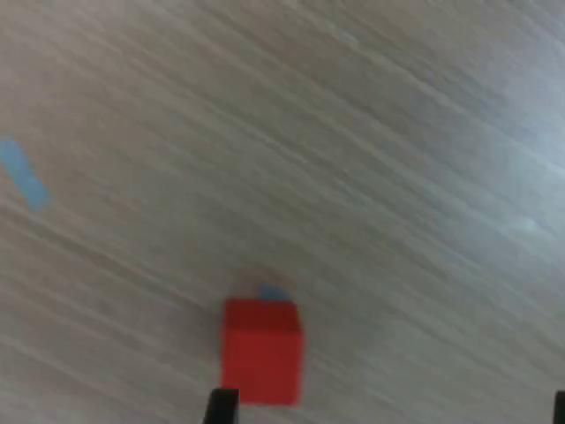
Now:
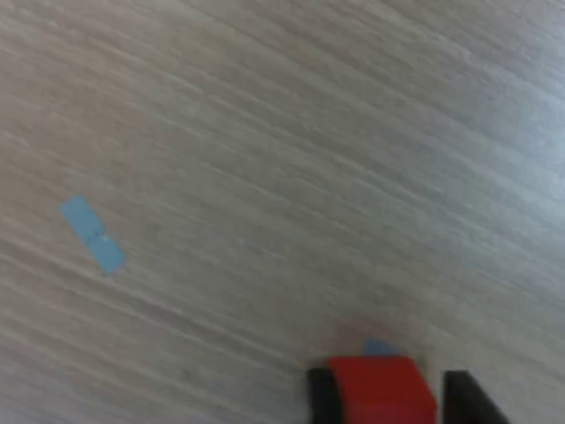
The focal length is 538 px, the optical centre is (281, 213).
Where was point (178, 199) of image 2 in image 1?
[100, 150]
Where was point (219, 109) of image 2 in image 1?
[139, 75]
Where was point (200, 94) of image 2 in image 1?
[123, 59]
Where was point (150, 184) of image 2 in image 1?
[75, 135]
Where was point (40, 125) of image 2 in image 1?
out of view
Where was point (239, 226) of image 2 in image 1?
[153, 178]
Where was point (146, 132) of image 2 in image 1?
[74, 89]
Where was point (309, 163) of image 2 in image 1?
[216, 128]
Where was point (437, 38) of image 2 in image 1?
[330, 29]
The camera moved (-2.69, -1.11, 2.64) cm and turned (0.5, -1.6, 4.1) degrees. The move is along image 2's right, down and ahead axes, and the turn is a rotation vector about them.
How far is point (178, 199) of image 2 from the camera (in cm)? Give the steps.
Match in image 1: (100, 150)
Lens distortion: small
With the camera's turn undone = (100, 150) rotated by (-0.5, 1.6, -4.1) degrees = (113, 168)
Disparity in x = 113 - 178 = -65 px
Pixels from centre = 113 - 281 = -168 px
Depth = (focal length * move right - pixels from centre * move ahead) / disparity = (538 * (-2.69) - (-168) * 2.64) / (-65) = (-1447.22 - (-443.52)) / (-65) = -1003.7 / (-65) = 15.4 cm
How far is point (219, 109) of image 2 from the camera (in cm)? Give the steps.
Match in image 1: (139, 75)
Lens distortion: small
With the camera's turn undone = (139, 75) rotated by (-0.5, 1.6, -4.1) degrees = (146, 91)
Disparity in x = 146 - 219 = -73 px
Pixels from centre = 146 - 281 = -135 px
Depth = (focal length * move right - pixels from centre * move ahead) / disparity = (538 * (-2.69) - (-135) * 2.64) / (-73) = (-1447.22 - (-356.4)) / (-73) = -1090.82 / (-73) = 14.9 cm
